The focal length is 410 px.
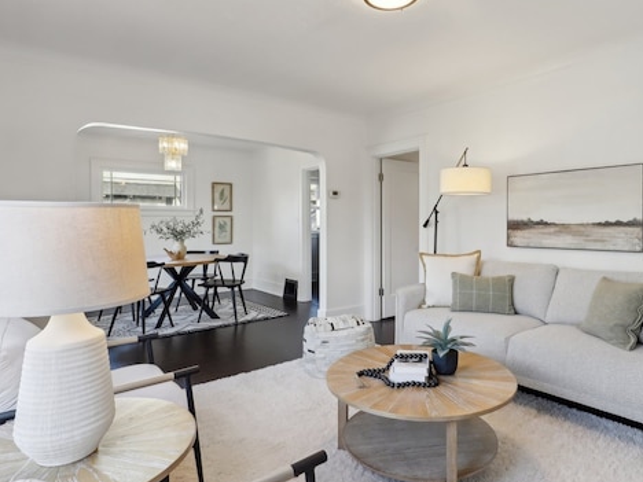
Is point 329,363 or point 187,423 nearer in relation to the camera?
point 187,423

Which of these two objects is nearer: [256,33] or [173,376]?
[173,376]

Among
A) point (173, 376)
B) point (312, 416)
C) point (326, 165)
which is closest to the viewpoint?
point (173, 376)

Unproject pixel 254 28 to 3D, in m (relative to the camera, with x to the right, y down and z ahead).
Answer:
(-0.45, -1.47, 2.82)

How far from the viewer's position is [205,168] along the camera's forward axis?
7.33 meters

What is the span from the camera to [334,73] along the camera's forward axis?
3.64m

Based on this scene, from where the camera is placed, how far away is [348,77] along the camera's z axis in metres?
3.74

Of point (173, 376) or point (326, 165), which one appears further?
point (326, 165)

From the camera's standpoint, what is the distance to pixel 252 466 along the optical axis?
218 cm

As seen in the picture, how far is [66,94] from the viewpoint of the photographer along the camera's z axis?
3509mm

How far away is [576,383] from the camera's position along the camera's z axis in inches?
91.8

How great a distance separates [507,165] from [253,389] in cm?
292

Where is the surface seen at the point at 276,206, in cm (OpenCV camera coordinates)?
(-75, -61, 723)

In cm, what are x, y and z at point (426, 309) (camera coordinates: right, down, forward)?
(91, 59, 347)

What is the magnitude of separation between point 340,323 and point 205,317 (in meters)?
2.48

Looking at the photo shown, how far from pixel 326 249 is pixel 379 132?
161cm

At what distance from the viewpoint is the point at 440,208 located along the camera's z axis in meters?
4.35

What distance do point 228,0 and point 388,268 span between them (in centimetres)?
367

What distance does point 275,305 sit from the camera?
20.5 feet

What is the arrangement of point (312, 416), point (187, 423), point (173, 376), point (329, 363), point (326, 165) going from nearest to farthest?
point (187, 423) < point (173, 376) < point (312, 416) < point (329, 363) < point (326, 165)

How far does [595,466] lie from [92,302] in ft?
7.66

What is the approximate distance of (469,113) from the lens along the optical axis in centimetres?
399

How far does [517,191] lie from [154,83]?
11.3ft
